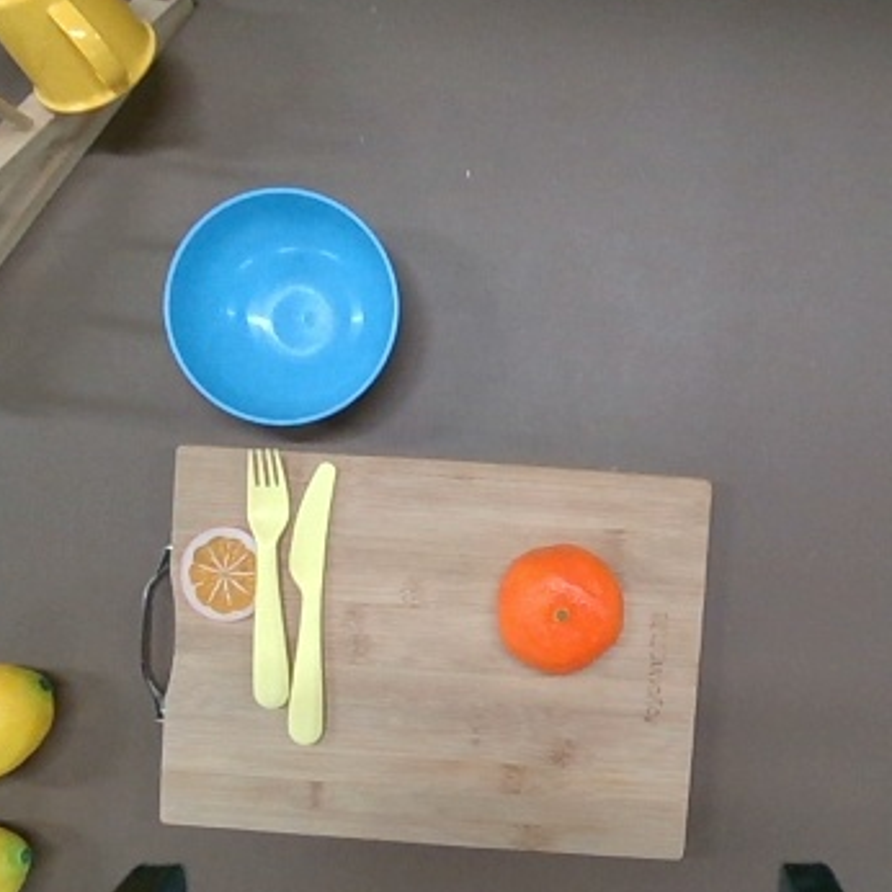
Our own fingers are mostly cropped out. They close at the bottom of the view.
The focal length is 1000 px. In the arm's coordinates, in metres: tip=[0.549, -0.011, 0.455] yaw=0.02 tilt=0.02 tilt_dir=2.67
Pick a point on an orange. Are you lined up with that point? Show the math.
Orange: at (560, 589)
Going straight down, the gripper lands at: (547, 562)
Offset right in the image ≈ 0.008 m
Offset up in the image ≈ -0.014 m
Image right, in the arm's axes = (cos(yaw), sin(yaw)) = (cos(0.02), sin(0.02)) = (1.000, 0.020)
Image up, in the arm's axes = (-sin(yaw), cos(yaw)) = (-0.020, 1.000)
Move = offset right × image right + offset up × image up = 0.008 × (1.000, 0.020) + (-0.014) × (-0.020, 1.000) = (0.008, -0.014) m
New position = tip + move = (0.549, -0.011) + (0.008, -0.014) = (0.557, -0.025) m
Length of the move = √(0.008² + (-0.014)²) = 0.016 m
Lined up (within 0.02 m)? 0.016 < 0.02, so yes
